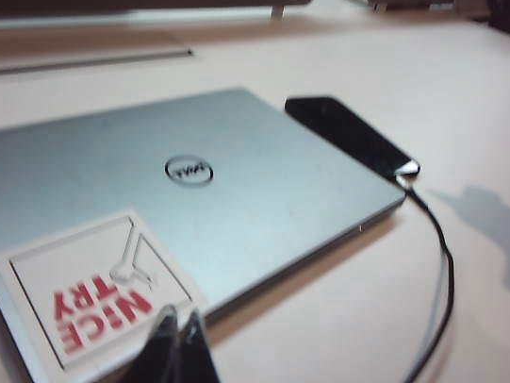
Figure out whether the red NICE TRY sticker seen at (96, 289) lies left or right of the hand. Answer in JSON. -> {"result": "left"}
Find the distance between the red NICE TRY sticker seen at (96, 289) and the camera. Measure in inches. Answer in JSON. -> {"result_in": 10}
